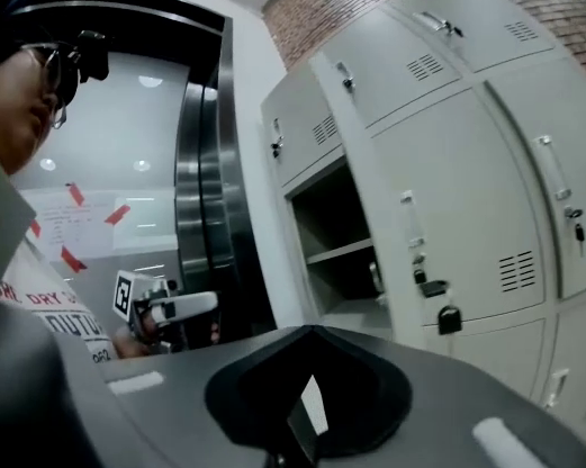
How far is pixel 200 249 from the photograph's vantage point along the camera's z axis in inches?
23.17

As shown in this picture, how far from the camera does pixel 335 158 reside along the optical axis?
40.8 cm

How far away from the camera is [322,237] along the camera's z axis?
61.0 cm

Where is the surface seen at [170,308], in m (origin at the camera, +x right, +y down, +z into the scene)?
(-0.164, 0.094, 0.192)

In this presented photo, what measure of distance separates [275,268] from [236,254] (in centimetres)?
12.9

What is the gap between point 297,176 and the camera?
51.0cm

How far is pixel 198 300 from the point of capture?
0.645 ft

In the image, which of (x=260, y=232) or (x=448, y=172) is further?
(x=260, y=232)

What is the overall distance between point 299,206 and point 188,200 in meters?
0.423

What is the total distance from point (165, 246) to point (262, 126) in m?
0.598

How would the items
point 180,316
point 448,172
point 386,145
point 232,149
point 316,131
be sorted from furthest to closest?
1. point 232,149
2. point 316,131
3. point 386,145
4. point 448,172
5. point 180,316

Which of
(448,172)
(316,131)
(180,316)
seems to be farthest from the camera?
(316,131)

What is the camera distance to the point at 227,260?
459mm

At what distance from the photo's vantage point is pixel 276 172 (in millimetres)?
580

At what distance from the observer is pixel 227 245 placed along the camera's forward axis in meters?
0.454

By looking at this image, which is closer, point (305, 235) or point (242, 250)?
point (242, 250)

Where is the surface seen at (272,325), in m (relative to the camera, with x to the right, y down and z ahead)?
(-0.061, 0.252, 0.436)

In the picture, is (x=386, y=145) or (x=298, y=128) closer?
(x=386, y=145)

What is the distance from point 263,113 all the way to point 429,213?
2.348 ft

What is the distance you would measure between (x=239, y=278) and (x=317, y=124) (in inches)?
18.83

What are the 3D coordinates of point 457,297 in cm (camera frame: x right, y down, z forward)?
(29.4, 11.4, 21.0)

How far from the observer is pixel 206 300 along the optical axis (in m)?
0.199

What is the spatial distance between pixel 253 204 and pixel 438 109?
1.760 ft
